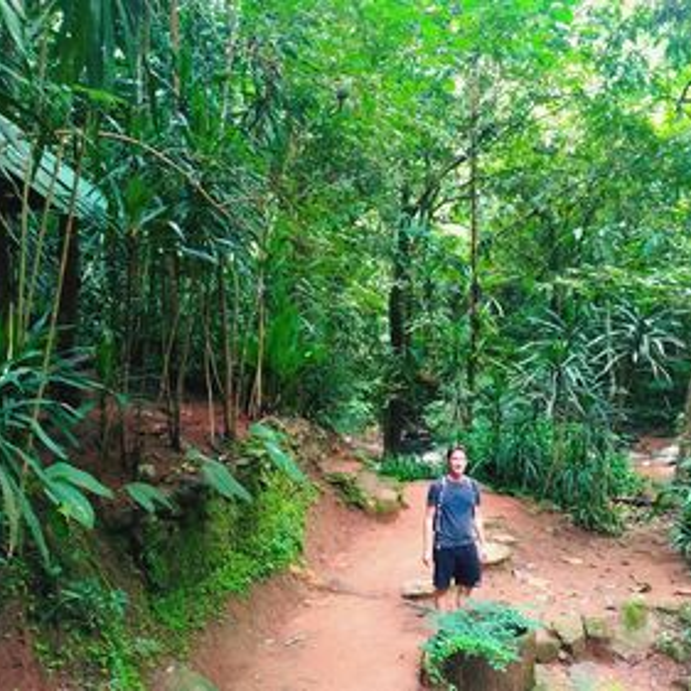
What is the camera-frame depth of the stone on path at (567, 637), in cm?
499.0
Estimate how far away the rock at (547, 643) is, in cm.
478.5
